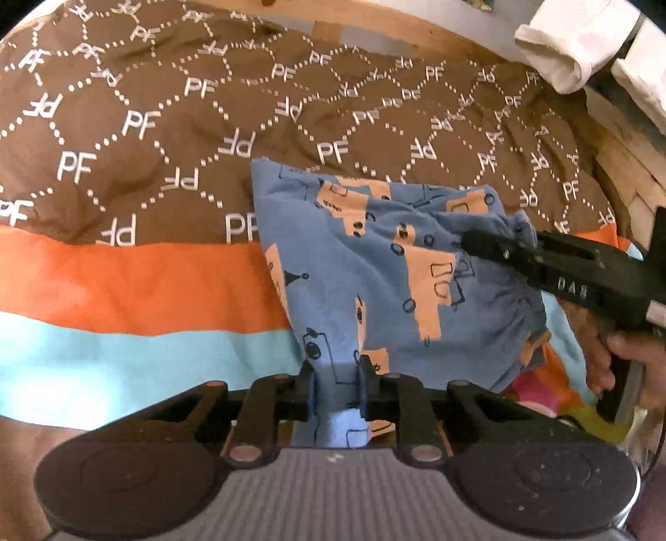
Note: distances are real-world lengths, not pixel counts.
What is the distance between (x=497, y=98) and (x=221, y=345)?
0.54 m

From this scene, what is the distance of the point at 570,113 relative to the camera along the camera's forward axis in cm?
37.5

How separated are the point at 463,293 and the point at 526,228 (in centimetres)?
7.0

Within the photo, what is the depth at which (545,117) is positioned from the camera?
355 mm

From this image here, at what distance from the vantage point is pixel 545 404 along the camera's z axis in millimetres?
209

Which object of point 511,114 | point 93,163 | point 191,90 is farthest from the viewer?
point 511,114

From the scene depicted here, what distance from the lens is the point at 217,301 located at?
195 millimetres

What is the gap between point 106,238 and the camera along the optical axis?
18.0 cm

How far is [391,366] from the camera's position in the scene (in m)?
0.18

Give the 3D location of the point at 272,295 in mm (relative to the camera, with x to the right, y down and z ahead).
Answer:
(-45, 5, 212)

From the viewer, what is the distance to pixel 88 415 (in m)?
0.12

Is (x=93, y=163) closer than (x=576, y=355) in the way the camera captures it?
Yes

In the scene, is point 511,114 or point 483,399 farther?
point 511,114

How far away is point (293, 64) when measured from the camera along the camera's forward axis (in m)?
0.34

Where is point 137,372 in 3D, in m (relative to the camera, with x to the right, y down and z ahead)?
(-0.116, 0.048, 0.147)

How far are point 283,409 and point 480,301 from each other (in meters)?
0.16

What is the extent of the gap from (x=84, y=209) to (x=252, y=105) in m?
0.19

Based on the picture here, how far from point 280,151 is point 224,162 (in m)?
0.06

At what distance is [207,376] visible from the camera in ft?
0.54

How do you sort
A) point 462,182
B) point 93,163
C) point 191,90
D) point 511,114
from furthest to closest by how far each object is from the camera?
point 511,114
point 462,182
point 191,90
point 93,163

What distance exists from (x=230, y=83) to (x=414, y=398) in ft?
1.08

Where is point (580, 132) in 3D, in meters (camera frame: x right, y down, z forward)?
(0.449, -0.290, 0.380)
